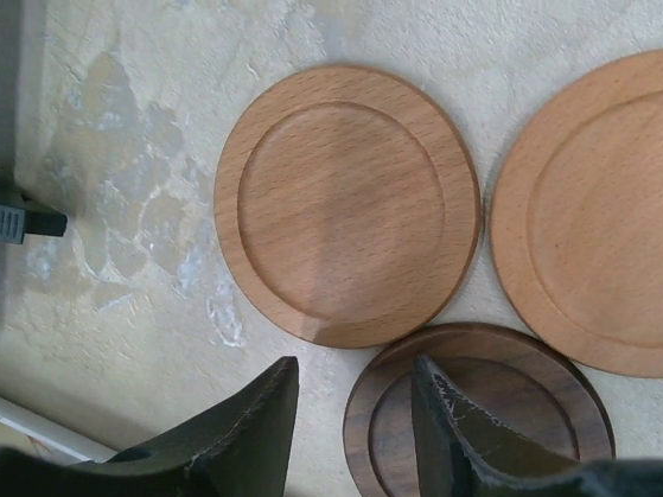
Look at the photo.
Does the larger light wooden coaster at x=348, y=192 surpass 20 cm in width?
no
